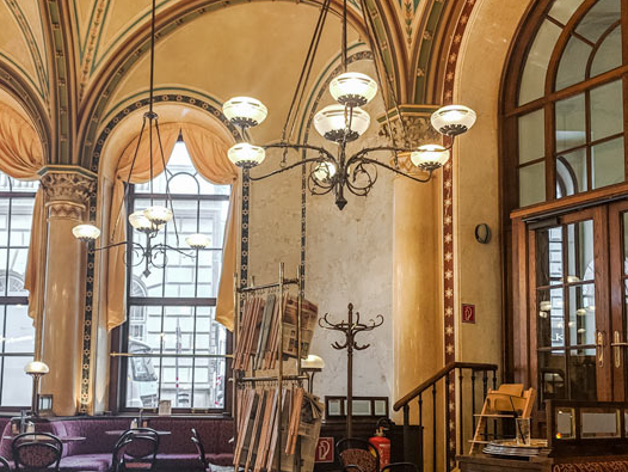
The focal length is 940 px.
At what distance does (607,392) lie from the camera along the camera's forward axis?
7.72 m

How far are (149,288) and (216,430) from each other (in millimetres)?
2304

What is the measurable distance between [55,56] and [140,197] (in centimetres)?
257

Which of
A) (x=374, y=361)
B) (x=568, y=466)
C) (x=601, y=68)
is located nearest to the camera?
(x=568, y=466)

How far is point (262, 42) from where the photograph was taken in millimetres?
12142

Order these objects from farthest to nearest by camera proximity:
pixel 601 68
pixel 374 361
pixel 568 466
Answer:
pixel 374 361 → pixel 601 68 → pixel 568 466

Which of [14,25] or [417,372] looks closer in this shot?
[417,372]

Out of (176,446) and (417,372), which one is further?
(176,446)

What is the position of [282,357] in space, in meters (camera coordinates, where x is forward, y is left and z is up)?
(5.42, 0.18, -0.70)

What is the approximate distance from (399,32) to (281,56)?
130 inches

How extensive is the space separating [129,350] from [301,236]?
9.44 feet

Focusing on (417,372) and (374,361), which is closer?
(417,372)

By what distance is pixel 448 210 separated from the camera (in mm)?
9042

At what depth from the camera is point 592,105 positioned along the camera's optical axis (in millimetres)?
8266

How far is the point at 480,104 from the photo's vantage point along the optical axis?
9172 mm

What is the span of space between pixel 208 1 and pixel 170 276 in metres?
3.85

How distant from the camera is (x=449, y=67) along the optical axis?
9.15 meters

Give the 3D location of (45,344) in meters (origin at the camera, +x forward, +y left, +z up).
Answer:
(11.51, 3.32, -1.35)

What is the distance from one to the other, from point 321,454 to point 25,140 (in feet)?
27.8

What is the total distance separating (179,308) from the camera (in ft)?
42.3

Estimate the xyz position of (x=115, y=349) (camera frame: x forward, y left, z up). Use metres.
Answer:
(12.63, 2.69, -1.54)

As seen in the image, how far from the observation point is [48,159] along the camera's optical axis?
38.7 feet

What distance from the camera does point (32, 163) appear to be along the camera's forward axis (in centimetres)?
1271
